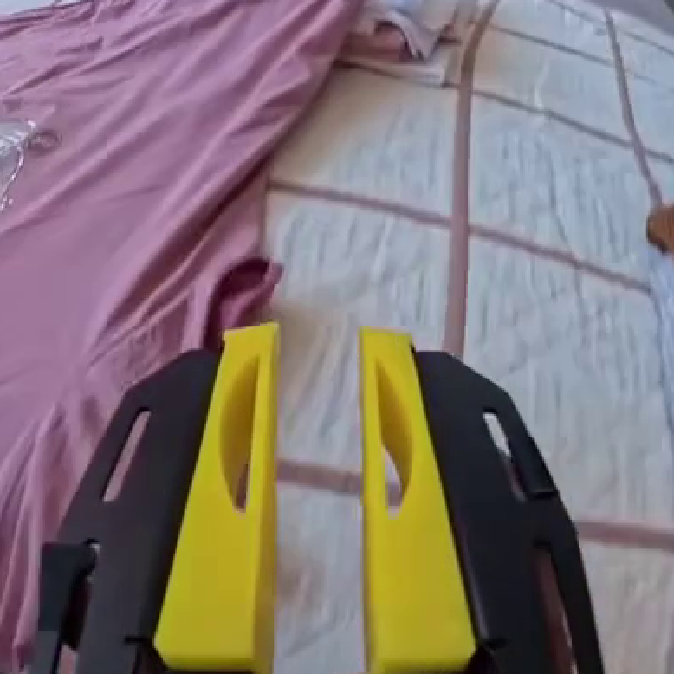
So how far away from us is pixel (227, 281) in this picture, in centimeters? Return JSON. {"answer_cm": 36.4}
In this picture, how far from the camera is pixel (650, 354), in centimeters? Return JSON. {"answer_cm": 38.4}
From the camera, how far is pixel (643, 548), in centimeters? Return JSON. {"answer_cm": 28.3}
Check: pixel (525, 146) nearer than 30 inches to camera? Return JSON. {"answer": true}
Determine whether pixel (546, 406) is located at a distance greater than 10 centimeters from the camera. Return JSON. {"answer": true}
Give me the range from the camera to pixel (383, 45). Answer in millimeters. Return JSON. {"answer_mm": 539}
